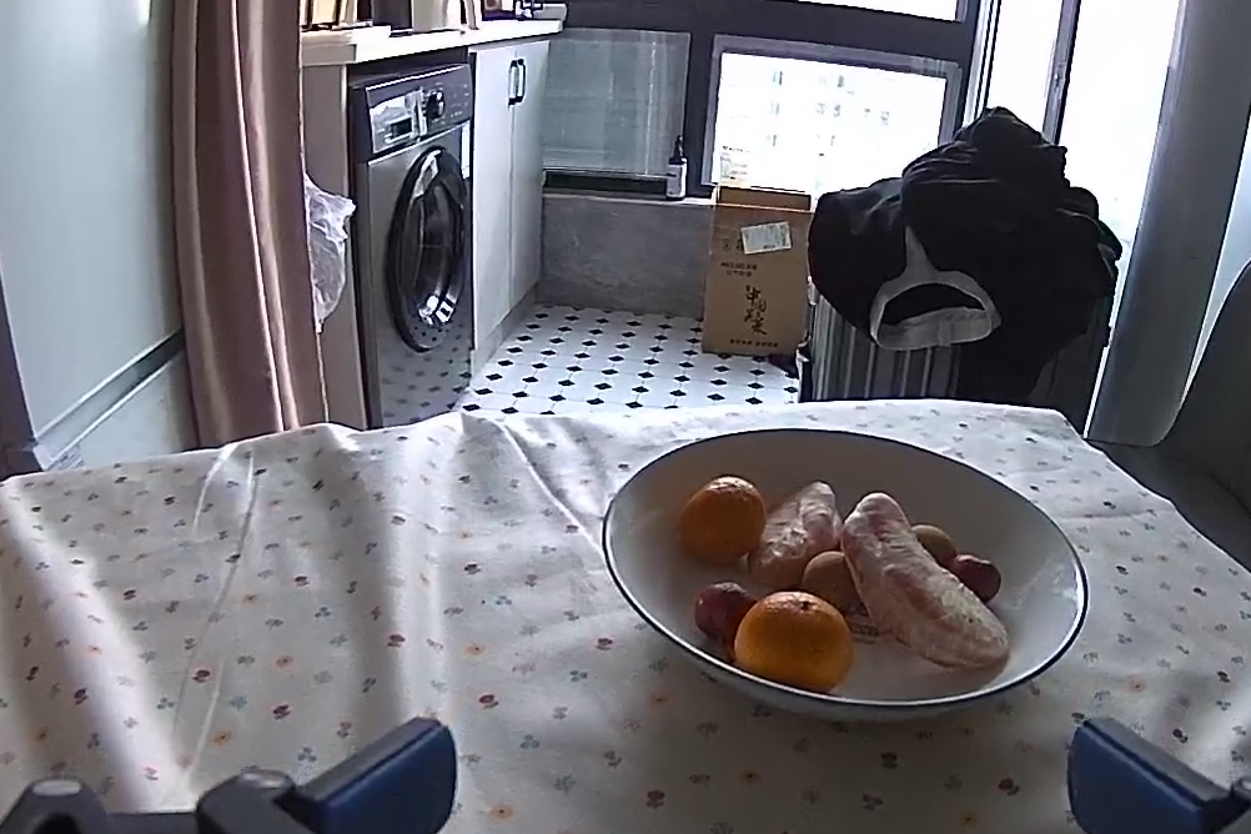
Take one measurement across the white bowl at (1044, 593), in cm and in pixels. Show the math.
Physical size ≈ 19.9 cm
Opposite edges: (606, 519), (1078, 632)
Apparent size = √((1078 - 606)² + (632 - 519)²) = 485 px
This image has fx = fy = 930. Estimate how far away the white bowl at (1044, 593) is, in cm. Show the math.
Distance = focal length × physical size / apparent size = 930 × 19.9 / 485 = 38.2 cm
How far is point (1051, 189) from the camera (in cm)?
121.8
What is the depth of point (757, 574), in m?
0.407
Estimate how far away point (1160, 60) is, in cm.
124.0
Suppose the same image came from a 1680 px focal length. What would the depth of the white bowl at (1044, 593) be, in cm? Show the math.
Distance = focal length × physical size / apparent size = 1680 × 19.9 / 485 = 68.9 cm
